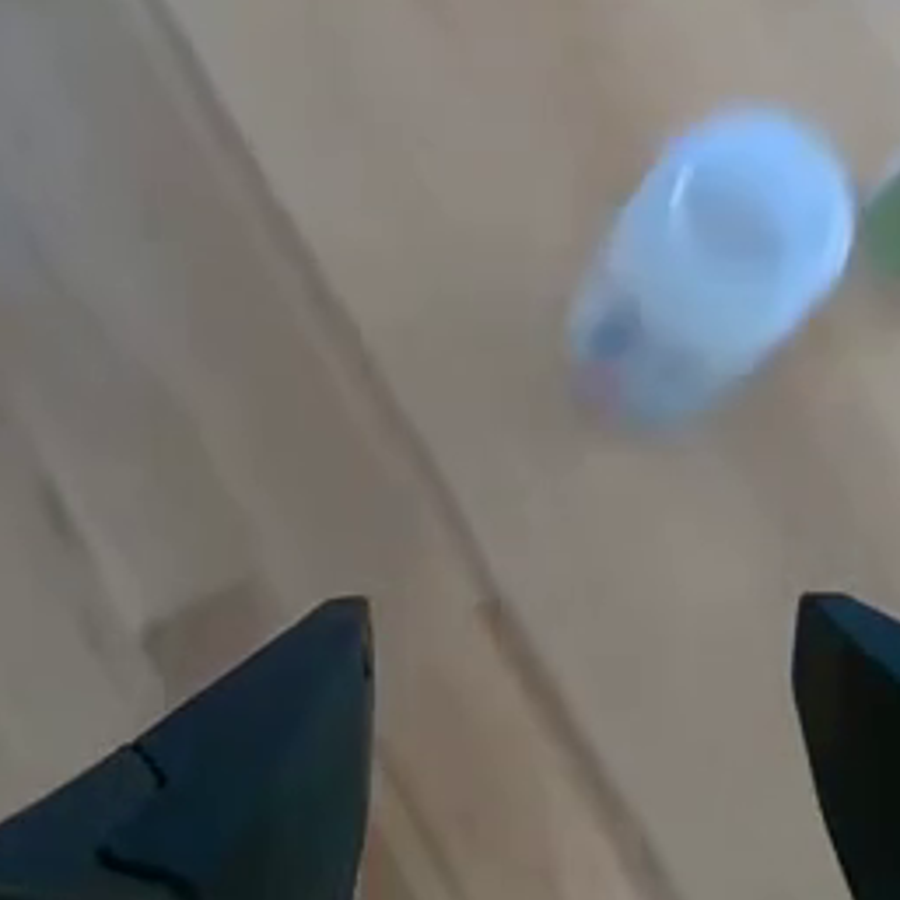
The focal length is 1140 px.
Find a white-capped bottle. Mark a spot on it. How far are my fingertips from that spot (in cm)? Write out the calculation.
Where the fingertips would meet: pixel (606, 639), depth ≈ 10.9 cm
White-capped bottle: pixel (719, 267), depth ≈ 16.5 cm
Forward = object depth − fingertip depth = 16.5 − 10.9 = 5.6 cm
Right of the fingertips ≈ 2.2 cm
Down from the fingertips ≈ -4.4 cm
Straight-line distance = √(forward² + right² + down²) = √(5.6² + 2.2² + (-4.4)²) = 7.5 cm
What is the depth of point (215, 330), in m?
0.357
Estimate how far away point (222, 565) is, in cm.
34.0
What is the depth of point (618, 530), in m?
0.211
